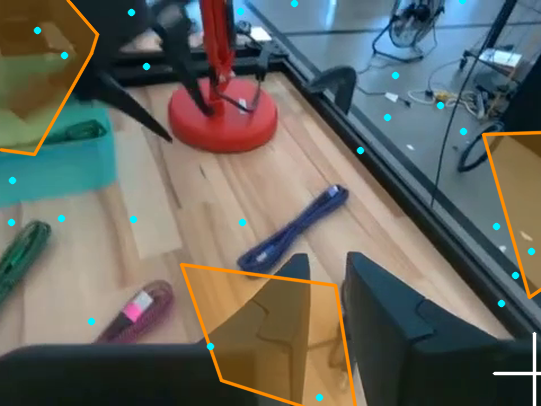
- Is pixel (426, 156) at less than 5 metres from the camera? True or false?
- True
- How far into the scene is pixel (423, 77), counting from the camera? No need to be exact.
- Estimated at 2.7 metres.
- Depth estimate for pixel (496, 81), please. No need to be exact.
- The camera is 2.5 metres from pixel (496, 81).
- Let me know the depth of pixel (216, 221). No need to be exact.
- About 0.4 metres.
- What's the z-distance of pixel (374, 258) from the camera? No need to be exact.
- Approximately 0.4 metres.
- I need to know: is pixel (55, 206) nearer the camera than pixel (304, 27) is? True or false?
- True
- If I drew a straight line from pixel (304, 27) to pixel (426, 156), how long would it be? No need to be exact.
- Best guess: 1.7 metres.
